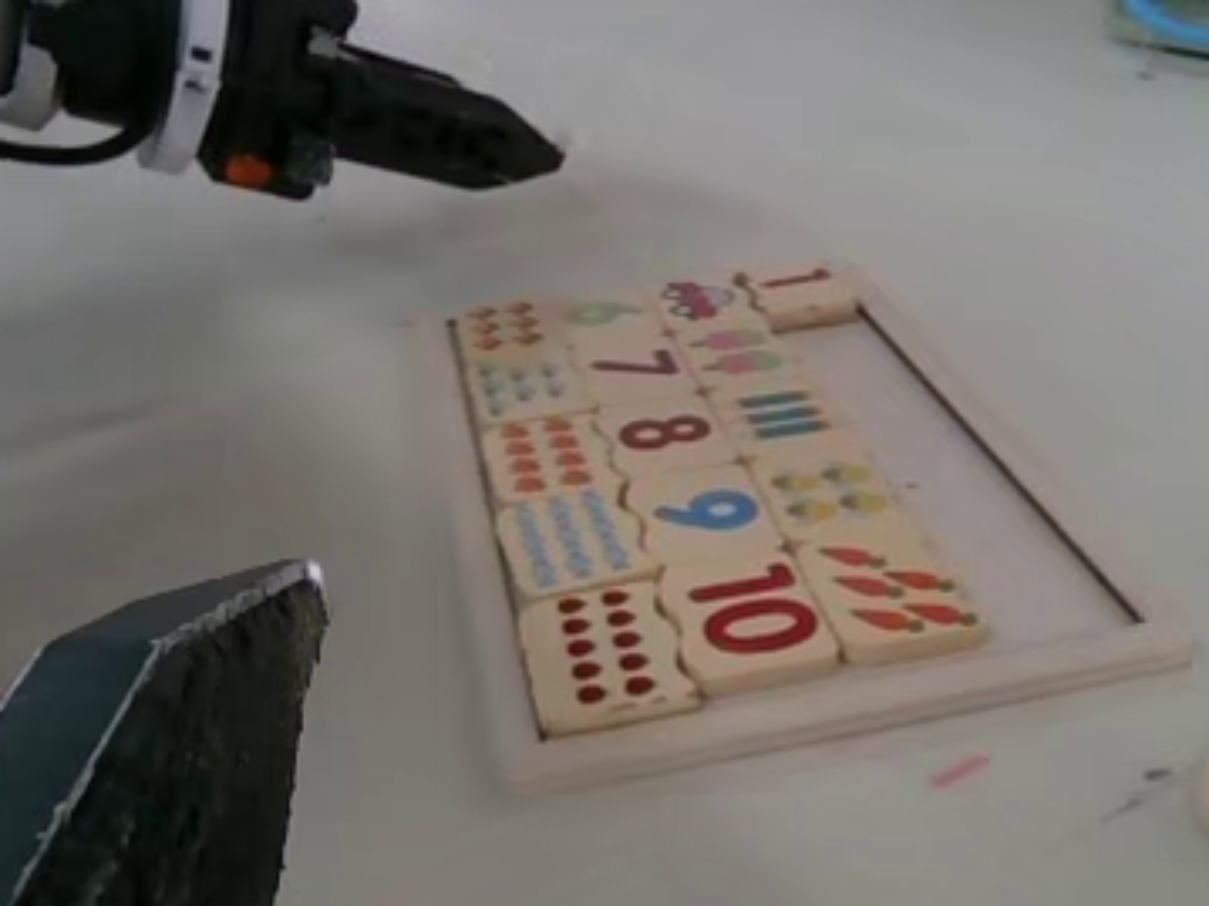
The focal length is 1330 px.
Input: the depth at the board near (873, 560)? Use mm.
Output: 261
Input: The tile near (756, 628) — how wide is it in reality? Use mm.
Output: 26
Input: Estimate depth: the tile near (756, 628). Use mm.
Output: 245
